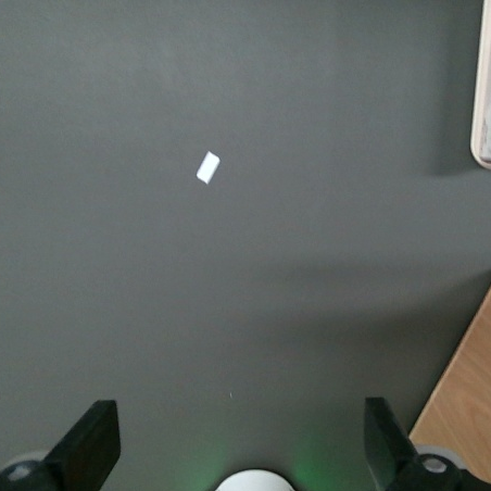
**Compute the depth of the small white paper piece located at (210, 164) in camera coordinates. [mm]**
I'd say 568 millimetres.

